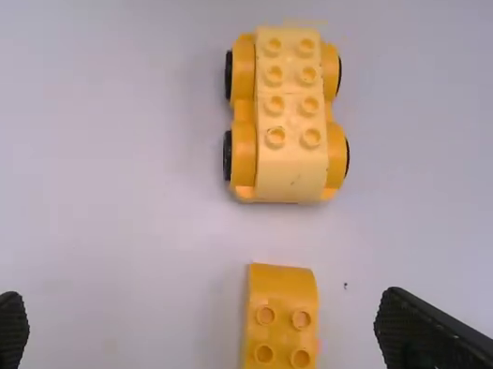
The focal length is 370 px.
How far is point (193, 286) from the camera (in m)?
0.189
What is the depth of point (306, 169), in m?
0.167
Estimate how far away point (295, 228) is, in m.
0.196
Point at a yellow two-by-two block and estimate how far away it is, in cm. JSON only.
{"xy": [285, 151], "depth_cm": 16.7}
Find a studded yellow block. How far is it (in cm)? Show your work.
Position in the image: (279, 354)
Edge pixels: (244, 329), (316, 334)
Span in pixels = √((316 - 244)² + (334 - 329)²) = 72 px
Actual span ≈ 3.2 cm
Depth = focal length · actual span / span in pixels = 370 · 3.2 / 72 = 16.4 cm
